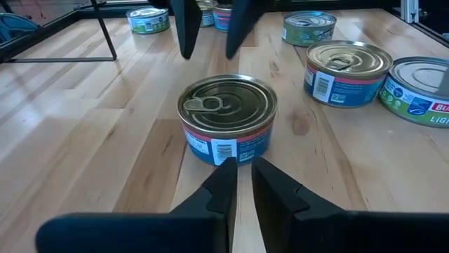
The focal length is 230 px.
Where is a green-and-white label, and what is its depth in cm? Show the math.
Location: (426, 109)
Endpoints: (410, 118), (419, 95)
Size in pixels = √((419 − 410)² + (118 − 95)²) = 25 px
Actual size ≈ 2.3 cm
Distance = focal length × actual size / size in pixels = 230 × 2.3 / 25 = 21.2 cm
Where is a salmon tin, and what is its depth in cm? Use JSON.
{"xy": [220, 13], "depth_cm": 42.5}
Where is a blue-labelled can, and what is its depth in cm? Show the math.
Location: (228, 102)
Endpoints: (182, 119), (273, 119)
Size in pixels = 273 − 182 = 91 px
Actual size ≈ 7.1 cm
Distance = focal length × actual size / size in pixels = 230 × 7.1 / 91 = 17.9 cm
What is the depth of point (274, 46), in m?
0.380
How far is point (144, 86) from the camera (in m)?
0.304
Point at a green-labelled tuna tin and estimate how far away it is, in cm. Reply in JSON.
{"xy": [414, 95], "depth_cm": 21.2}
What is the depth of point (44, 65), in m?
0.371
